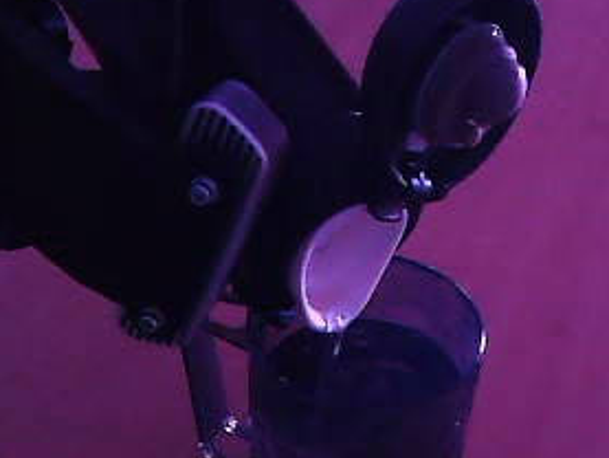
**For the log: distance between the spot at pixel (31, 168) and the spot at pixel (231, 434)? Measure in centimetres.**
About 16.5 centimetres.

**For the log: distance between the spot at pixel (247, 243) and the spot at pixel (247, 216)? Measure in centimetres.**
About 2.3 centimetres.

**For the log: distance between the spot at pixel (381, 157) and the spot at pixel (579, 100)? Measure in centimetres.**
About 41.2 centimetres.

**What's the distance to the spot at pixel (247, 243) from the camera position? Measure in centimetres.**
It's about 26.9 centimetres away.

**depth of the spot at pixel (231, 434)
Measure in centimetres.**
Close to 38.1 centimetres.

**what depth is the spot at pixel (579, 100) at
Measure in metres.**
About 0.641 metres.

